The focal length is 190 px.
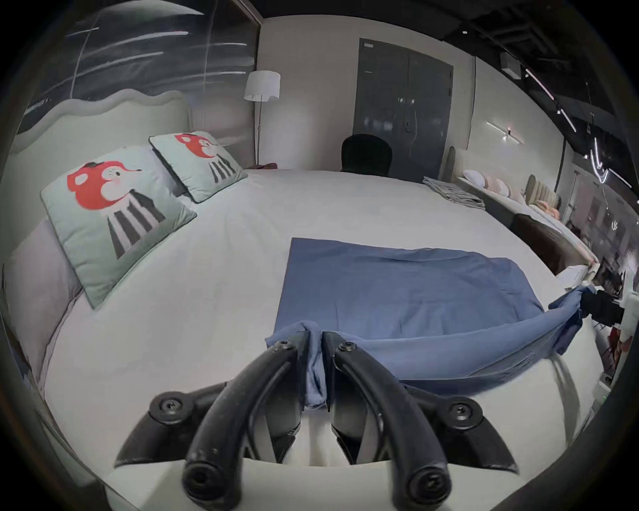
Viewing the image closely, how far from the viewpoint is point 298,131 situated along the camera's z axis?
215.0cm

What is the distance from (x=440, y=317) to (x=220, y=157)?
100.1cm

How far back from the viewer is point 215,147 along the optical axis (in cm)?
74.9

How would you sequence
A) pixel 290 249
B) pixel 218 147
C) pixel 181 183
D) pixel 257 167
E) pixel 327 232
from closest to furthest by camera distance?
pixel 290 249 < pixel 327 232 < pixel 181 183 < pixel 218 147 < pixel 257 167

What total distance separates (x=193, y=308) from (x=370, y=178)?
1.056 metres

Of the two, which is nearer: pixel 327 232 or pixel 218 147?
pixel 327 232

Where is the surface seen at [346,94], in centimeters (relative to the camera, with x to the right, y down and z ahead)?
(34.2, -208.3, 187.1)

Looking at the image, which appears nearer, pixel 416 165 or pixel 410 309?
pixel 410 309

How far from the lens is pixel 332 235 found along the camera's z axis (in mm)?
451

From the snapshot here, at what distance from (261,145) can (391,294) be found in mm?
2620

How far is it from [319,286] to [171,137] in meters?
0.872

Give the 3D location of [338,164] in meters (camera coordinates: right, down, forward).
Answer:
(0.262, -1.255, 2.417)

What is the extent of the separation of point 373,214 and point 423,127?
2.595 meters

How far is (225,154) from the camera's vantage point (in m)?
0.800

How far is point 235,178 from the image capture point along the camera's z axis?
2.702 feet

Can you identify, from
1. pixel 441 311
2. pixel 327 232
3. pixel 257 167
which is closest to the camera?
pixel 441 311

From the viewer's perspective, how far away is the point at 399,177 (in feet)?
8.265

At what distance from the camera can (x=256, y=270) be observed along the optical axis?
0.334 metres

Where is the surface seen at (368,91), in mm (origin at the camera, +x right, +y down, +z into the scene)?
(635, -2155, 1823)

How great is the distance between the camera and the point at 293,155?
2.320 m

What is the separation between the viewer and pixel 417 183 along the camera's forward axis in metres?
1.073

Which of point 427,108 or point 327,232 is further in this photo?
point 427,108

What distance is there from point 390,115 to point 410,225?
242.6cm
